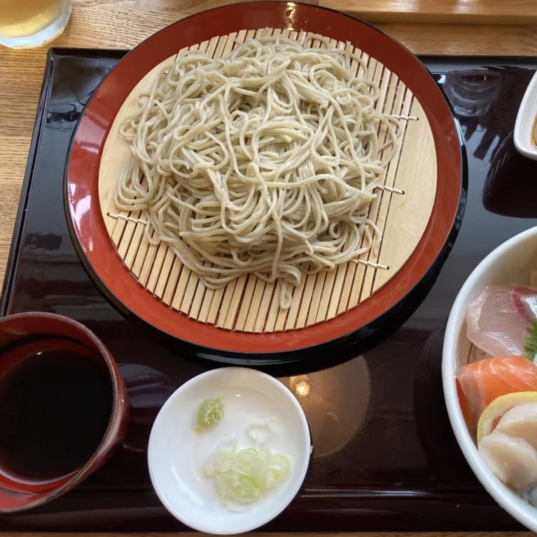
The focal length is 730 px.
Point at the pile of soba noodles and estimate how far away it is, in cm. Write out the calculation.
Pixel: (259, 161)
Edge pixels: (117, 194), (394, 131)
Apparent size = sqrt((394 - 117)^2 + (194 - 131)^2) = 284 px
Actual size: about 18.6 cm
Distance from the camera = focal length * actual size / apparent size = 730 * 18.6 / 284 = 47.8 cm
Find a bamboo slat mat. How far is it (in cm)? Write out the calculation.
Pixel: (320, 287)
Edge pixels: (122, 258), (435, 183)
Apparent size = sqrt((435 - 122)^2 + (258 - 183)^2) = 322 px
Actual size: about 20.3 cm
Distance from the camera = focal length * actual size / apparent size = 730 * 20.3 / 322 = 46.0 cm
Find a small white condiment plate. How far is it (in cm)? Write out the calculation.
Pixel: (235, 423)
Edge pixels: (171, 512), (281, 384)
Apparent size = sqrt((281 - 171)^2 + (512 - 384)^2) = 169 px
Actual size: about 9.4 cm
Distance from the camera = focal length * actual size / apparent size = 730 * 9.4 / 169 = 40.6 cm
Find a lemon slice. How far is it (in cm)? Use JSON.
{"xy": [514, 401], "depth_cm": 35.5}
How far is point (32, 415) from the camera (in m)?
0.41
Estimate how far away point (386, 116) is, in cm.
49.9
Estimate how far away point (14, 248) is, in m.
0.47
